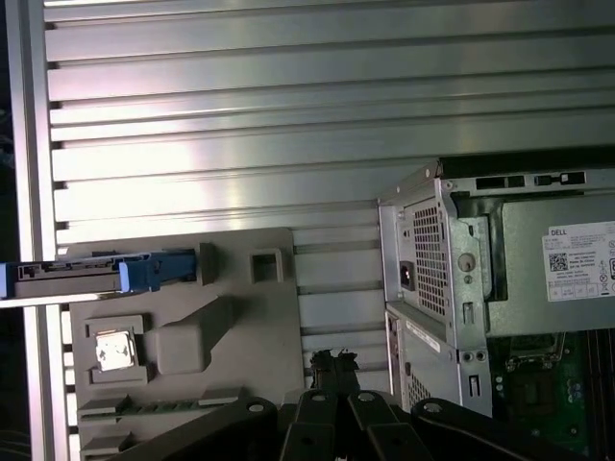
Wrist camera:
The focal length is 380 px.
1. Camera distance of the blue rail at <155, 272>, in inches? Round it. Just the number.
9
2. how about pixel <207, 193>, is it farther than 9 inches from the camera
Yes.
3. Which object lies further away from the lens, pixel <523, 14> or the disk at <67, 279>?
pixel <523, 14>
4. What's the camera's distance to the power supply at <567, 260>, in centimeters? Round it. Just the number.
21
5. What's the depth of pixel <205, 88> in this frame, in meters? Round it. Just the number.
0.37
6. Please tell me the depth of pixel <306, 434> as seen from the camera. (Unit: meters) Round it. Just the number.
0.09
